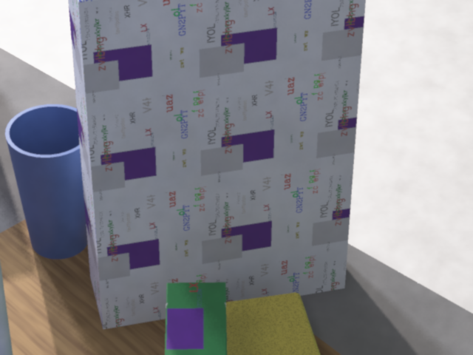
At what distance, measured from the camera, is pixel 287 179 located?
104.9 cm

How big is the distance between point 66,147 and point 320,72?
0.831 feet

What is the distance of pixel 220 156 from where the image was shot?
1020mm

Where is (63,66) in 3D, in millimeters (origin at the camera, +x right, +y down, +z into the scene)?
(-315, -203, 2632)

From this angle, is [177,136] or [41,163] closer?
[177,136]

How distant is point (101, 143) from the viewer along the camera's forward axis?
987mm

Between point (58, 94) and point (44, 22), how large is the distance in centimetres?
143.9

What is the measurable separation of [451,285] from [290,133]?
4.001 feet

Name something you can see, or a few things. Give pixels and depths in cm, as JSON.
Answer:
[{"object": "cup", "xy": [49, 178], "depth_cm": 109.7}]

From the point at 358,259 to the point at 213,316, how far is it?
30.2 cm

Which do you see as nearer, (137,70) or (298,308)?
(137,70)

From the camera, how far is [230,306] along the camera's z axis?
106.3 cm

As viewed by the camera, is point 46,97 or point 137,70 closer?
point 137,70

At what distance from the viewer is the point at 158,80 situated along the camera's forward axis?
0.965 m

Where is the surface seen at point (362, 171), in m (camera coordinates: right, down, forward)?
(0.210, -0.010, 2.402)

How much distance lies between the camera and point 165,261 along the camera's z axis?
107.1 centimetres

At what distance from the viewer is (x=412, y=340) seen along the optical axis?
3.588ft

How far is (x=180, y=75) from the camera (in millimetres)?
968
